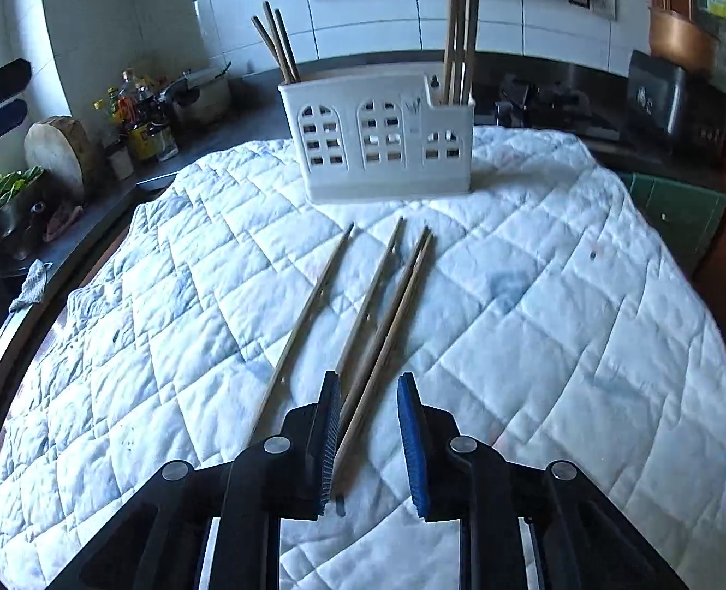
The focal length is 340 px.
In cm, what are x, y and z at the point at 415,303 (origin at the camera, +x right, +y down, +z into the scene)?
(4.0, 0.7, 25.6)

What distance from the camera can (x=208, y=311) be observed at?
27.7 centimetres

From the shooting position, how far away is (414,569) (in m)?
0.128

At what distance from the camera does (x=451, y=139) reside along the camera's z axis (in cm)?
31.5

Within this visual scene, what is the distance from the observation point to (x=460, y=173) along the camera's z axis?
34.0 centimetres

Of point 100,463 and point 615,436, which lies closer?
point 615,436

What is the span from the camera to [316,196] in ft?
1.237

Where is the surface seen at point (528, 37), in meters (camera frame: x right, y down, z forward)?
(0.516, -0.812, 0.727)

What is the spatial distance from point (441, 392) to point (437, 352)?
0.102ft

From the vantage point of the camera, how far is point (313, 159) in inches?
13.57

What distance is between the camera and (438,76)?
1.003 feet

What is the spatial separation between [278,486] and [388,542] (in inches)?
4.75

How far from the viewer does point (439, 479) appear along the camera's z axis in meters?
0.069

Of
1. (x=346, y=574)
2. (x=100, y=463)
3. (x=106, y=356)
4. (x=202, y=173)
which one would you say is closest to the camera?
(x=346, y=574)

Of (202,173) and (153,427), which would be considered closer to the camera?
(153,427)

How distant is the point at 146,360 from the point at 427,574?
270 millimetres

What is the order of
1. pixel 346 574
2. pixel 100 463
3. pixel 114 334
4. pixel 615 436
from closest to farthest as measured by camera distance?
pixel 346 574 < pixel 615 436 < pixel 100 463 < pixel 114 334

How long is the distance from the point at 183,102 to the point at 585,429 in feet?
3.531

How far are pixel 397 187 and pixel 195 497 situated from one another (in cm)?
34.5

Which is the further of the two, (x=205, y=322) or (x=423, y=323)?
(x=205, y=322)

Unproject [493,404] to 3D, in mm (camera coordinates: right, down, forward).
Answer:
(81, 68, 190)

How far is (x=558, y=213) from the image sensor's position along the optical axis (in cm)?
31.7

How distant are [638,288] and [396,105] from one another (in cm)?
28.7
